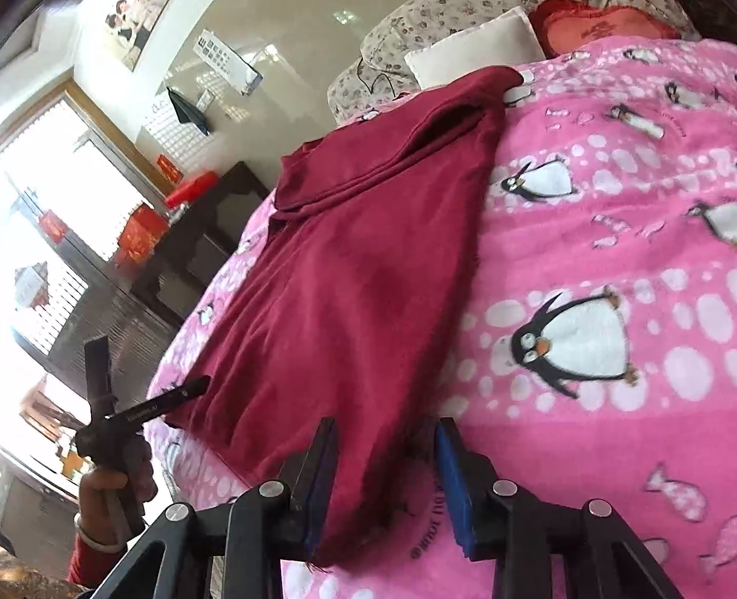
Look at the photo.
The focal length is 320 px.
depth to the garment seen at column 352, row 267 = 0.25 m
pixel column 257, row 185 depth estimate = 1.95 m
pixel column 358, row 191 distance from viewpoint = 0.37 m
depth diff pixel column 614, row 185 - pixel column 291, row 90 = -1.22 m
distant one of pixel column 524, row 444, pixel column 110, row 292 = Pixel column 110, row 292
